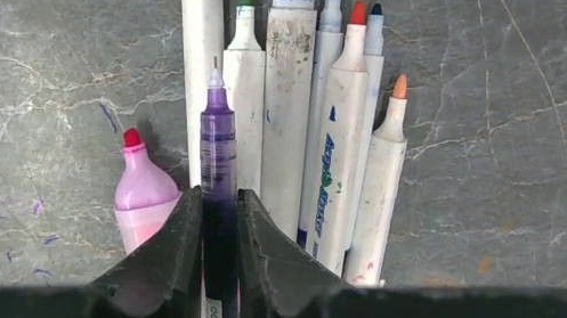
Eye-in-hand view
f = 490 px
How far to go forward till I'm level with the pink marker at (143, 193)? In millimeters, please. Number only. 7
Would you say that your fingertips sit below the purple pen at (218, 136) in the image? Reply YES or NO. YES.
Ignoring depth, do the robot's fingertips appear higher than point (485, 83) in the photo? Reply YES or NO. NO.
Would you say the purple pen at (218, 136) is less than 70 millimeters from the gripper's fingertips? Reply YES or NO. YES.
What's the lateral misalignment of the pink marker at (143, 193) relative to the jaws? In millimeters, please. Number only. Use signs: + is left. 26
